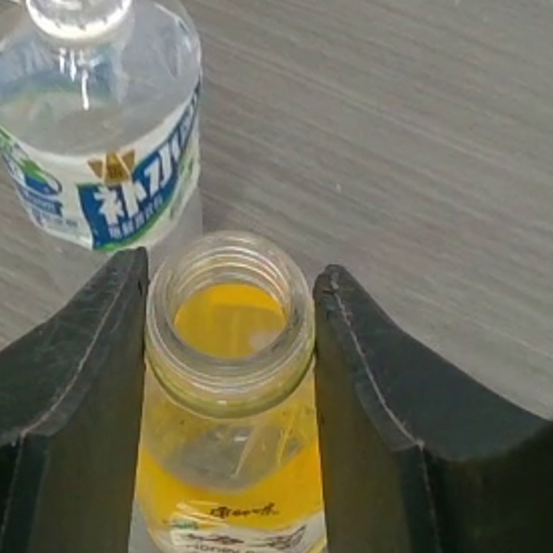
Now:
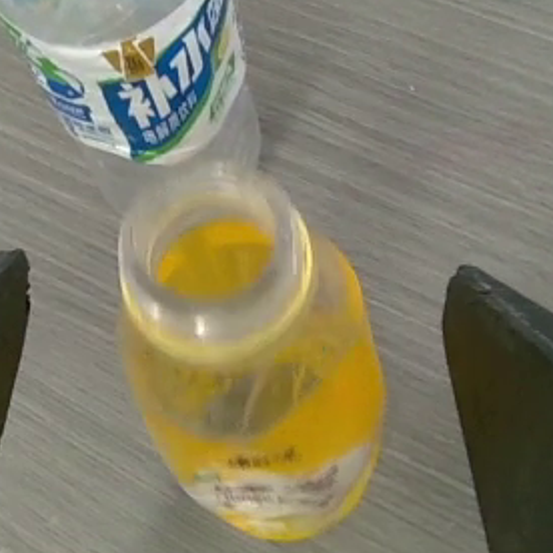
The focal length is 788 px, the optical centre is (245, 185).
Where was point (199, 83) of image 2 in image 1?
[166, 187]
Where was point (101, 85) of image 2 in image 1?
[78, 186]
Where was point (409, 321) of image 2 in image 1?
hidden
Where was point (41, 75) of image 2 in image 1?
[19, 172]
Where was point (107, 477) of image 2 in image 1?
hidden
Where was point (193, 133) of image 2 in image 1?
[154, 229]
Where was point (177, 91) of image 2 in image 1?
[147, 194]
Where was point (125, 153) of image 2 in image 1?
[87, 244]
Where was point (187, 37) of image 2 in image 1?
[162, 149]
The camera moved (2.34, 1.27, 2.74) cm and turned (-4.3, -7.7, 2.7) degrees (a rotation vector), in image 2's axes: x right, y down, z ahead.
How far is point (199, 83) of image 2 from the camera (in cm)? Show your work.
Same point in image 1: (166, 187)
Lens distortion: small
Without the rotation = (166, 187) rotated by (4.3, 7.7, -2.7) degrees = (271, 129)
Parallax in x = 271 - 199 = 72 px
Pixels from centre = 271 - 245 = 26 px
Depth = (focal length · move right - pixels from centre · move ahead) / parallax = (788 · 2.34 - 26 · 2.74) / 72 = (1843.92 - 71.24) / 72 = 1772.68 / 72 = 24.6 cm
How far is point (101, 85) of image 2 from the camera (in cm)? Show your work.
Same point in image 1: (78, 186)
Lens distortion: small
Without the rotation = (78, 186) rotated by (4.3, 7.7, -2.7) degrees = (185, 133)
Parallax in x = 185 - 101 = 84 px
Pixels from centre = 185 - 245 = -60 px
Depth = (focal length · move right - pixels from centre · move ahead) / parallax = (788 · 2.34 - (-60) · 2.74) / 84 = (1843.92 - (-164.4)) / 84 = 2008.32 / 84 = 23.9 cm
